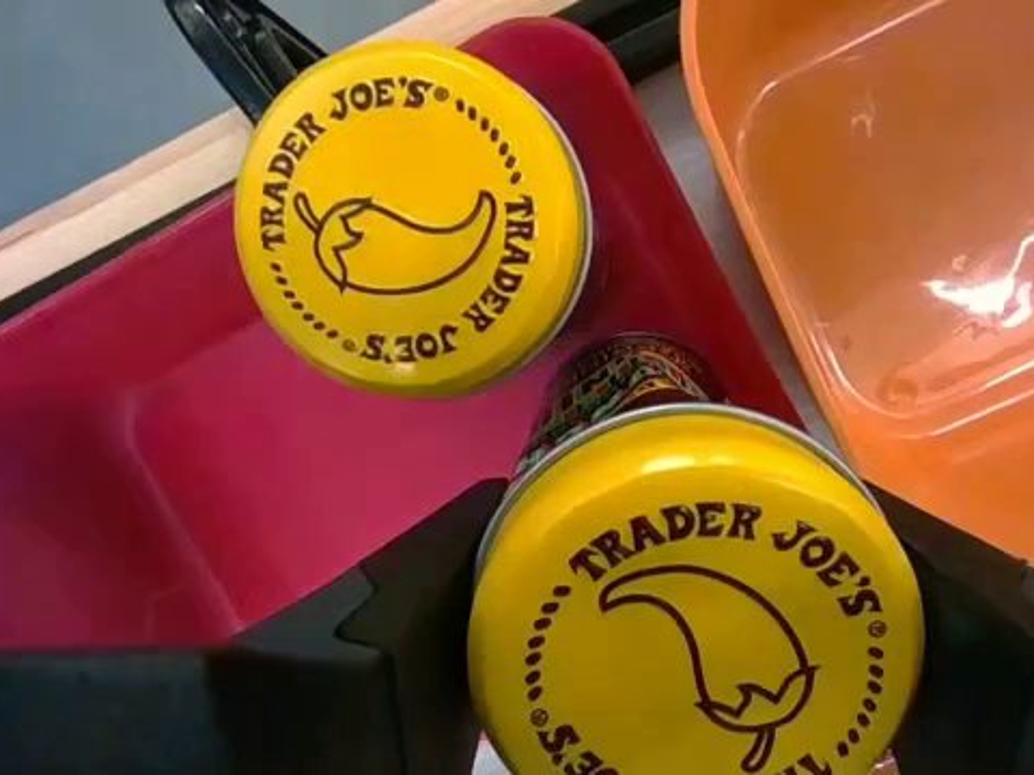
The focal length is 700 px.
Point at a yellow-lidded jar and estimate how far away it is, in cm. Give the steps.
Pixel: (414, 222)
Edges: (235, 219), (589, 219)
Span in the image = 589 - 235 = 354 px
Actual span ~ 4.6 cm
Distance = focal length * actual span / span in the image = 700 * 4.6 / 354 = 9.1 cm
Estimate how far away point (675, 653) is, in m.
0.071
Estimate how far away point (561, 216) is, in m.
0.089
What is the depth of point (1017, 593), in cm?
6.8
